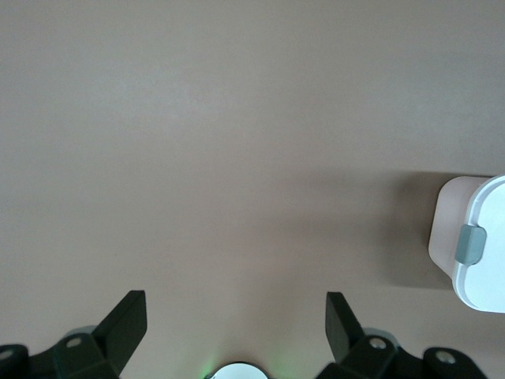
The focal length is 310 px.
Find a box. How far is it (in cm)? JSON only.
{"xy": [473, 245], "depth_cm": 48.8}
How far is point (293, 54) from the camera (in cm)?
58.6
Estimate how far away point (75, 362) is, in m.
0.096
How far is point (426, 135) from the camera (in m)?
0.613
